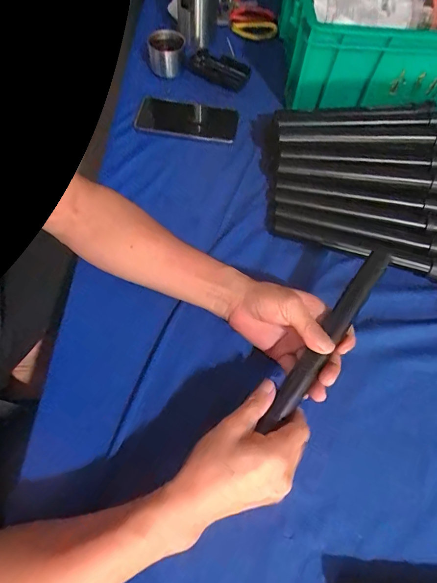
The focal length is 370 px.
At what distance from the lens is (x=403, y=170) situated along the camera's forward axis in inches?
20.40

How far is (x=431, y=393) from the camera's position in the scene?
428 millimetres

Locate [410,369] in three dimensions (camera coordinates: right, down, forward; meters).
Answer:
(0.231, 0.093, 0.441)

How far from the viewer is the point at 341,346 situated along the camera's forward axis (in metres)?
0.38

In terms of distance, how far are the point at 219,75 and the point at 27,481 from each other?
2.148 feet

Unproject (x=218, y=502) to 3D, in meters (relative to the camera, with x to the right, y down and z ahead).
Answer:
(0.000, 0.178, 0.308)

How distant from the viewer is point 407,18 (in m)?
0.50

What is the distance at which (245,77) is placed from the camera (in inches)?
24.61

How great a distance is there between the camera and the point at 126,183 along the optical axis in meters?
0.56

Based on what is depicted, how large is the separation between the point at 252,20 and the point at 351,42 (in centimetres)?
29.1

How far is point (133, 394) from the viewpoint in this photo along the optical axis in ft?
1.39

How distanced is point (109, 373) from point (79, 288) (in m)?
0.11

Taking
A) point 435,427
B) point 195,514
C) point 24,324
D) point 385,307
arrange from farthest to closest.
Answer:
point 24,324, point 385,307, point 435,427, point 195,514

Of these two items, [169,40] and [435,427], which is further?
[169,40]

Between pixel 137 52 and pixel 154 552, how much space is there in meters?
0.70

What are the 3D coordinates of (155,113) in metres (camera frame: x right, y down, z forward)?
(-0.152, -0.426, 0.878)

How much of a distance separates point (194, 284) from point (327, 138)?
29.8cm

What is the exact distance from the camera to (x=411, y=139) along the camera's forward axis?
20.24 inches

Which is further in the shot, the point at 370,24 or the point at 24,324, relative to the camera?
the point at 24,324

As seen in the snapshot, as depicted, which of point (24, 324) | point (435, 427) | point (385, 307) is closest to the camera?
point (435, 427)

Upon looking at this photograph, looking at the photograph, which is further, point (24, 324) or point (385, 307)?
point (24, 324)

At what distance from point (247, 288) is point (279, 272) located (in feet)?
0.37

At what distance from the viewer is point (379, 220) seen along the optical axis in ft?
1.67
